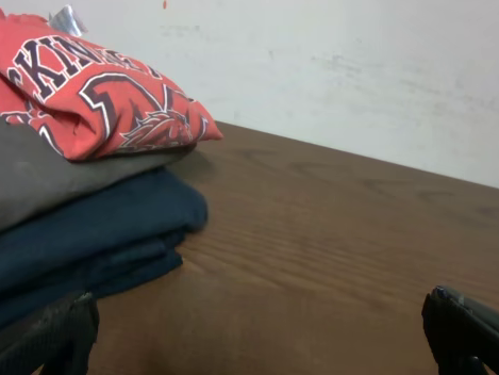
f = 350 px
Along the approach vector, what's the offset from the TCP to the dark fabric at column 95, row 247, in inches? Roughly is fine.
That'd be 5in.
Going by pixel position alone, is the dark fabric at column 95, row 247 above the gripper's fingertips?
Yes.
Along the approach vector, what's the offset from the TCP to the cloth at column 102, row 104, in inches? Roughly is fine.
That'd be 7in.
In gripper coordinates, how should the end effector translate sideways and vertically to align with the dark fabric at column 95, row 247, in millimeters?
Move the gripper 119mm left and 78mm down.
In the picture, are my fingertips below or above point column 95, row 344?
The fingertips appear above point column 95, row 344 in the picture.
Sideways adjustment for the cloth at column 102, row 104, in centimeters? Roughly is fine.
It's 11cm left.
